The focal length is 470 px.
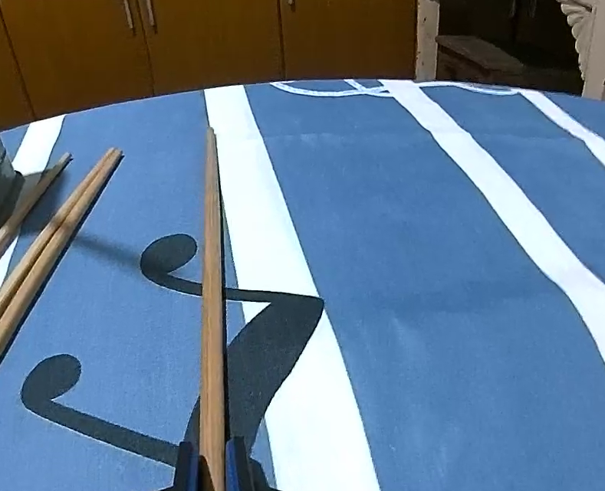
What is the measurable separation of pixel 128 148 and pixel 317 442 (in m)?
0.210

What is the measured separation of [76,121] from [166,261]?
184mm

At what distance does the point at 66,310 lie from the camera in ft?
0.543

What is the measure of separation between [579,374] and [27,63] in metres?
1.437

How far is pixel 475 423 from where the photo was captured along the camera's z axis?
0.438 ft

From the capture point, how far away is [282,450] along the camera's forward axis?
0.125 m

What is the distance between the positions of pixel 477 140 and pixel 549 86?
37.78 inches

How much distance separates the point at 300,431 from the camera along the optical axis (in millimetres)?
130

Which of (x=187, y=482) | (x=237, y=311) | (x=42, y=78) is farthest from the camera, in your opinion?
(x=42, y=78)

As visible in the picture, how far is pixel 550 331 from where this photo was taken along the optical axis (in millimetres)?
164

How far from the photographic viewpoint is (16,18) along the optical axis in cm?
104.0

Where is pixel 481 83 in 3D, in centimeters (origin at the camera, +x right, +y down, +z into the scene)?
(44.0, -40.1, 104.1)

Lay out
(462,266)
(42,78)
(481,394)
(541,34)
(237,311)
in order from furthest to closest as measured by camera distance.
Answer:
(541,34)
(42,78)
(462,266)
(237,311)
(481,394)

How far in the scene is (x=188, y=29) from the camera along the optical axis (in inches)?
47.81

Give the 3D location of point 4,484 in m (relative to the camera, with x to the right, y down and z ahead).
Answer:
(-0.089, 0.070, 0.108)

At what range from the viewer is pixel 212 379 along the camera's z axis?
13.7cm

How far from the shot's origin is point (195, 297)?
172 mm

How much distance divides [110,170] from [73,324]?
113mm

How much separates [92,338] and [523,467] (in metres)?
0.152

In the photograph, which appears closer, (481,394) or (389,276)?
(481,394)

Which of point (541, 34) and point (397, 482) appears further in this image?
point (541, 34)

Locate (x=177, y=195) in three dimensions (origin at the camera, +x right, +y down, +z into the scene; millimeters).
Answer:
(-60, -25, 226)

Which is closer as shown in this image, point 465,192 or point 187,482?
point 187,482
